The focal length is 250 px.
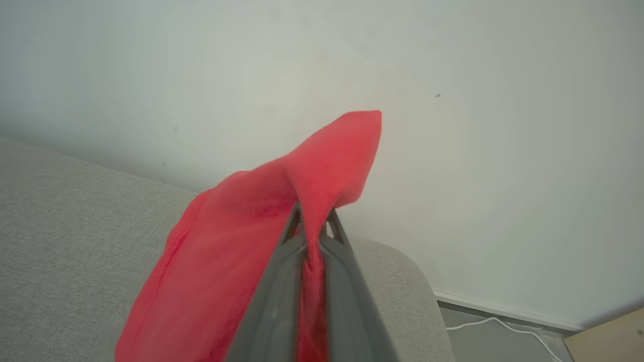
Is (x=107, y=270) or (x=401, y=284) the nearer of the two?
(x=107, y=270)

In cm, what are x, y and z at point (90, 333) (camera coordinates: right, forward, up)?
(-15.4, 15.6, -8.9)

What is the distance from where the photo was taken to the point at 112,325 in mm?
163

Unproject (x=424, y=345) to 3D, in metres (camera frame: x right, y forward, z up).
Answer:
(0.105, 0.248, -0.148)

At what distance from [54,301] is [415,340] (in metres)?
0.303

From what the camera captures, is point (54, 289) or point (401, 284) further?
point (401, 284)

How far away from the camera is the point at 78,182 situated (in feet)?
0.730

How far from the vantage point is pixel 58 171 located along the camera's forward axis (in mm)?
222

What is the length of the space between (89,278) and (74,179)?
11.0 centimetres

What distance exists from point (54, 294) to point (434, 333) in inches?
13.20

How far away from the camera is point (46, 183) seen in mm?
210

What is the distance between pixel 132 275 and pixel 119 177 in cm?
11.4

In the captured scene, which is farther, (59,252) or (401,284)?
(401,284)

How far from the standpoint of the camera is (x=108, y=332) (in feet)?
0.525

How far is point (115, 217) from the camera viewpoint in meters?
0.213

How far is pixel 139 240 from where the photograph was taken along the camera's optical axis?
207mm

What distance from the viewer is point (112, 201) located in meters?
0.222
